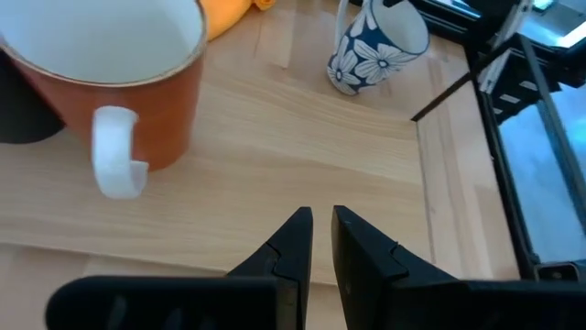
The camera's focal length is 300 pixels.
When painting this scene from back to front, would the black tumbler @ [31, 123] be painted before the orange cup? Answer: yes
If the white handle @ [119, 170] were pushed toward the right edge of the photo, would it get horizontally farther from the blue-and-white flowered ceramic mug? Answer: no
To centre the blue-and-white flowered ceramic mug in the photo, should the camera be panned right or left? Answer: right
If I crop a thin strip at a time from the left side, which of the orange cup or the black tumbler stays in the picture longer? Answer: the orange cup
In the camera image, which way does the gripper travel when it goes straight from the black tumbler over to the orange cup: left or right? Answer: right
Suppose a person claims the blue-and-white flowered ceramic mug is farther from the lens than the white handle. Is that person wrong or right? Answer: right
